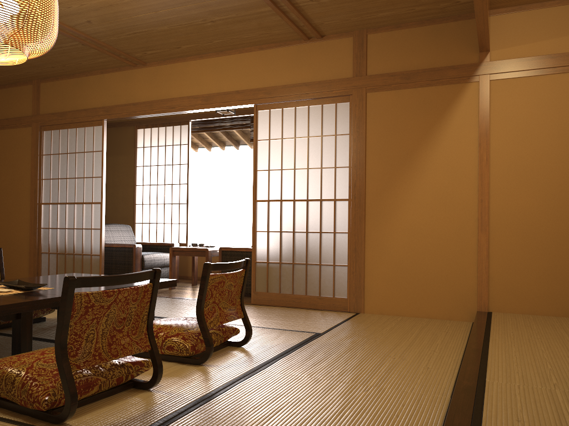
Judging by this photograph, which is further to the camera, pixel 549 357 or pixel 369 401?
pixel 549 357

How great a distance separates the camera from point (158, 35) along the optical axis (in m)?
4.53

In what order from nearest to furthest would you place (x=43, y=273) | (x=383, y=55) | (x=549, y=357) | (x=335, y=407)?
(x=335, y=407)
(x=549, y=357)
(x=383, y=55)
(x=43, y=273)

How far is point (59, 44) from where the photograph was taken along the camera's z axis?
480cm

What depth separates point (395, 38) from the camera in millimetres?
4237

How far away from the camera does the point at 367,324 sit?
3805mm

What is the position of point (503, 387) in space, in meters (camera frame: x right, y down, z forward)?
(0.89, 0.67, 2.01)

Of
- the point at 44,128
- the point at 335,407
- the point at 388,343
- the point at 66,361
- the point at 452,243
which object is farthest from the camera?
the point at 44,128

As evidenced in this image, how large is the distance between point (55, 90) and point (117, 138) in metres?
1.81

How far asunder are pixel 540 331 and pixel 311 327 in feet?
5.00

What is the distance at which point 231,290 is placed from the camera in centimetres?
285

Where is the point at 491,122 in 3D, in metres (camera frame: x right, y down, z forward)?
(1.65, -0.80, 3.92)

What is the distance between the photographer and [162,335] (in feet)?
8.87

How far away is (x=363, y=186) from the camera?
4.32 m

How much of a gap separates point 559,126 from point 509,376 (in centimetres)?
237

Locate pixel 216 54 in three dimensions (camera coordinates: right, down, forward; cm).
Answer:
(-68, -170, 495)

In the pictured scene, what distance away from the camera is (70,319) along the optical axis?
6.00ft

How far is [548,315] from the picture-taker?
374cm

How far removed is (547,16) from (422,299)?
2.41 m

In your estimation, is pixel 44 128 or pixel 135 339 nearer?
pixel 135 339

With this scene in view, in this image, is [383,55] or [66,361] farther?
[383,55]

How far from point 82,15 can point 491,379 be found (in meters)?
4.07

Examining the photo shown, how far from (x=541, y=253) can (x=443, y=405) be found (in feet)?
7.27
